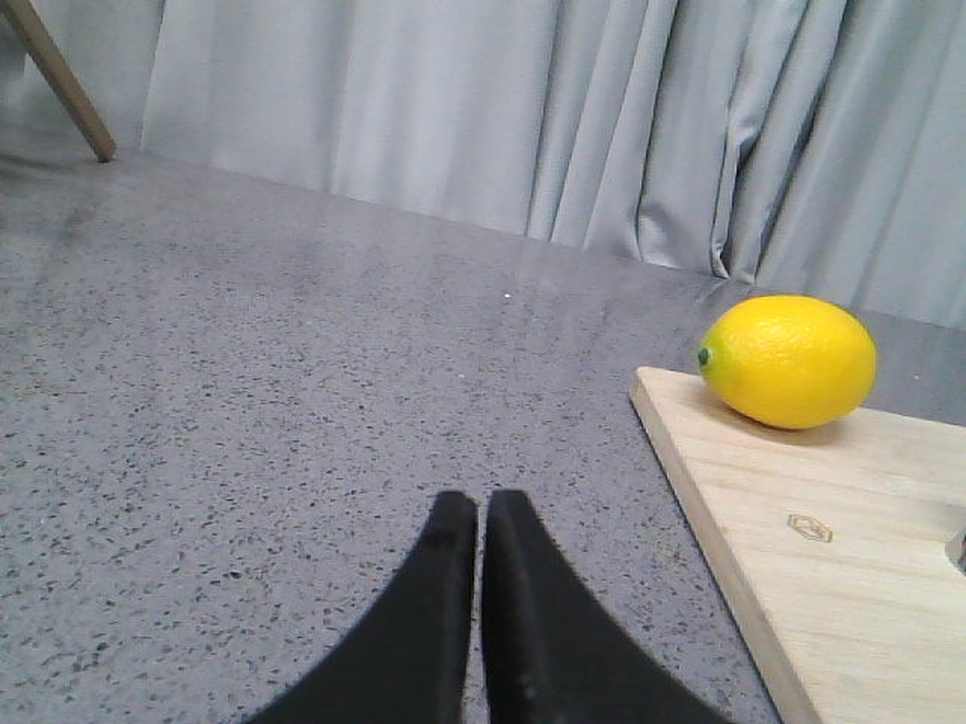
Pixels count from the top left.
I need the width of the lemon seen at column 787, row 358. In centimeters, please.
approximately 8.0 centimeters
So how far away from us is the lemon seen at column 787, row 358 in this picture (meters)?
approximately 0.343 meters
